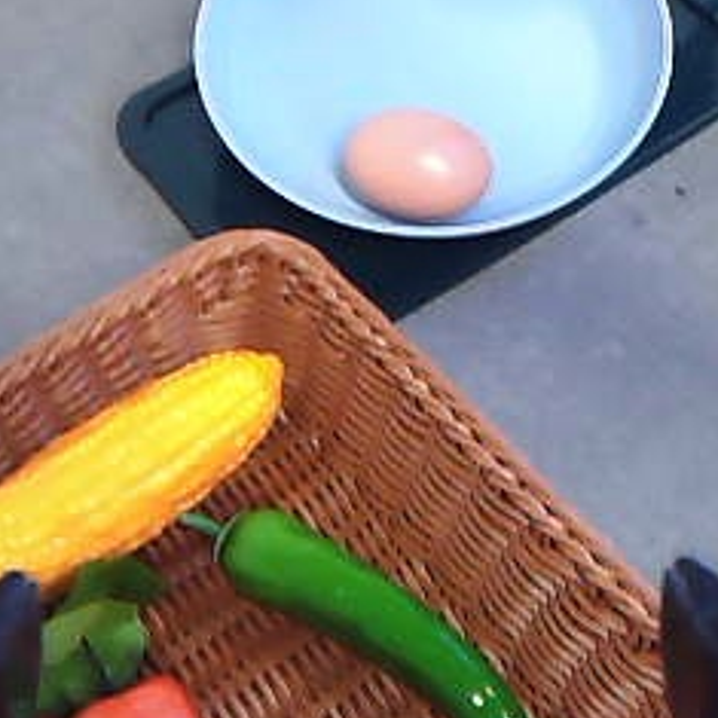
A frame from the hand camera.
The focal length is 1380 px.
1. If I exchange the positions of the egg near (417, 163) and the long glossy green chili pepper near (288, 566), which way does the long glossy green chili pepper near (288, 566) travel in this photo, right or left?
right
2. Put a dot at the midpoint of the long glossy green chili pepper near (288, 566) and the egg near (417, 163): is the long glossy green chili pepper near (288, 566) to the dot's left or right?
left
